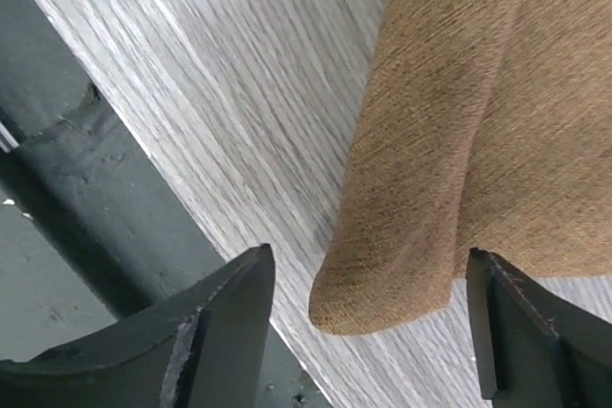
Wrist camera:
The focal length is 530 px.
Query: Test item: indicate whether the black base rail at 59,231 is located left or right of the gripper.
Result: Left.
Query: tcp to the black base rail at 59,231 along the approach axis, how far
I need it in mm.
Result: 20 mm.
